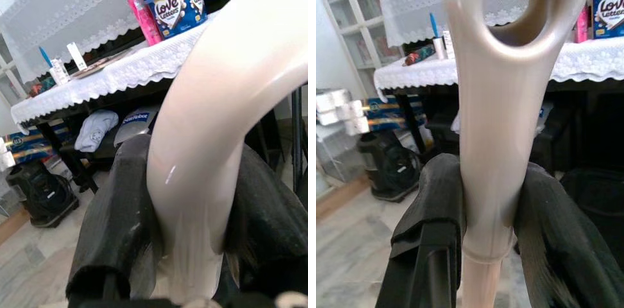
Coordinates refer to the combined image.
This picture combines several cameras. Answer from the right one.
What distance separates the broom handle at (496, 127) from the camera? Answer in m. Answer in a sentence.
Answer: Seen from the camera, the broom handle at (496, 127) lies at a depth of 0.067 m.
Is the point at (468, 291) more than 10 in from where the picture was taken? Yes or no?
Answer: No.
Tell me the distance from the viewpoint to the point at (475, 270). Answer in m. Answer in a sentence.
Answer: The point at (475, 270) appears at a camera distance of 0.114 m.
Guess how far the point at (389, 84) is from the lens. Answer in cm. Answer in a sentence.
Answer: The point at (389, 84) has a depth from the camera of 144.6 cm.
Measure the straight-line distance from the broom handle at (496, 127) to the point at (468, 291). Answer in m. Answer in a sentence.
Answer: The vector from the broom handle at (496, 127) to the point at (468, 291) has a length of 0.097 m.
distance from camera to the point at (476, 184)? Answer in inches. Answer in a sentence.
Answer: The point at (476, 184) appears at a camera distance of 3.1 in.
